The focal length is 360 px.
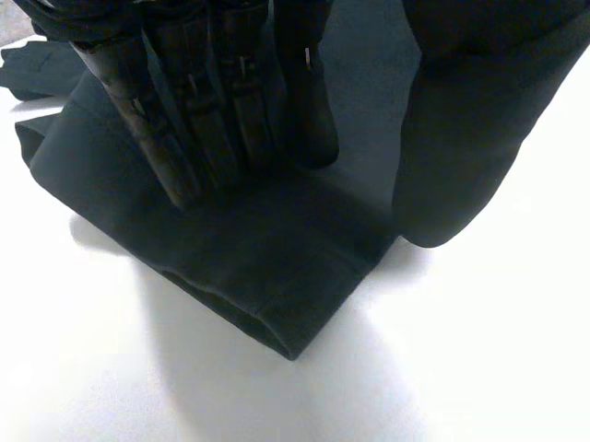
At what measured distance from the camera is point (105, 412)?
23.0 cm

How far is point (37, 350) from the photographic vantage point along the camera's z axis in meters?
0.26

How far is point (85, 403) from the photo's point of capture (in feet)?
0.77

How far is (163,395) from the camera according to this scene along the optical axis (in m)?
0.24

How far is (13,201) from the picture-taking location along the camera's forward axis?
1.127ft

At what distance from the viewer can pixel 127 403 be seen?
0.23m

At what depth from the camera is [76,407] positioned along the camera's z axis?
0.763ft

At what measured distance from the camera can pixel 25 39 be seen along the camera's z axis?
1.872 feet
